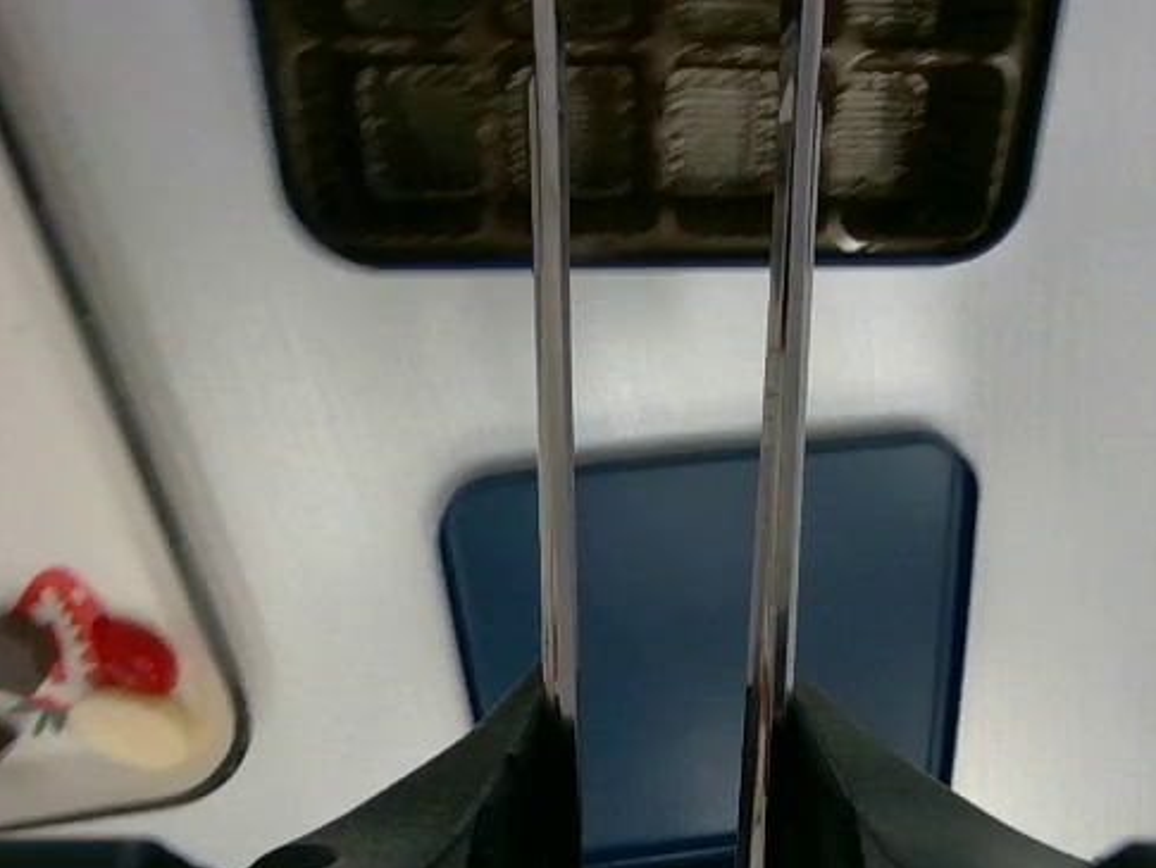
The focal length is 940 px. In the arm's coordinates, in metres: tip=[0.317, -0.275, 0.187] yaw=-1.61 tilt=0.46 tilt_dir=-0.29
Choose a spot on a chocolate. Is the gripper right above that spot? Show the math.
Chocolate: at (8, 652)
Spot straight below the gripper: (605, 408)
Gap right in the picture ≈ -0.195 m
Gap up in the picture ≈ -0.071 m
Picture right, in the arm's axes = (cos(yaw), sin(yaw)) = (cos(-1.61), sin(-1.61)) = (-0.039, -0.999)
Picture up, in the arm's axes = (-sin(yaw), cos(yaw)) = (0.999, -0.039)
Move = gap right · picture right + gap up · picture up = -0.195 · (-0.039, -0.999) + (-0.071) · (0.999, -0.039) = (-0.063, 0.198) m
New position = tip + move = (0.317, -0.275) + (-0.063, 0.198) = (0.254, -0.077) m
Length of the move = √((-0.063)² + 0.198²) = 0.208 m
Lined up (within 0.02 m)? 0.208 ≥ 0.02, so no
